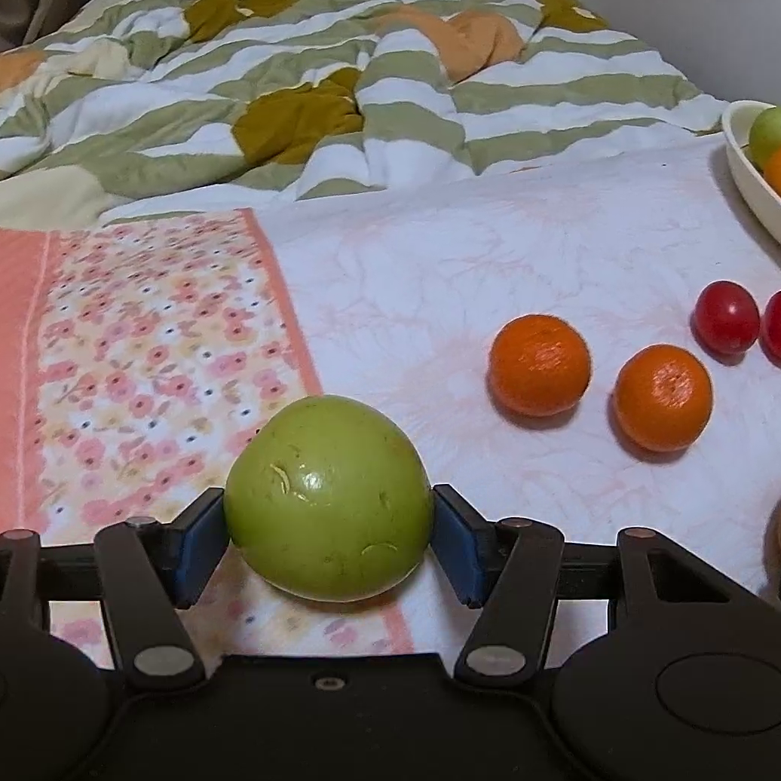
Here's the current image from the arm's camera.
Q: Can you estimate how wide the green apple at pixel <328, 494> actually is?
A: 5.1 cm.
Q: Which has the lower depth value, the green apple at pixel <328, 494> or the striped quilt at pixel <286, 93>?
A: The green apple.
